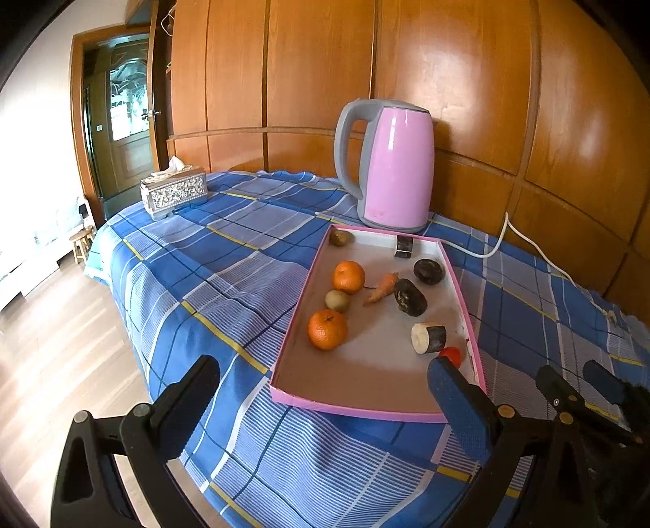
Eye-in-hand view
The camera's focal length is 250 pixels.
Judging by eye, the oranges at (328, 329) are 22.7 cm from the camera.
The z-distance from the camera to point (376, 436) is 17.8 cm.
The range from the camera to point (128, 152) is 264.9 cm.
The scene depth at point (206, 444) is 20.9 cm.
Point (189, 197) has a depth from the camera of 54.5 cm.
Seen from the camera, point (392, 97) lies at a depth of 46.3 cm.
The image puts point (319, 199) at a depth of 57.7 cm.
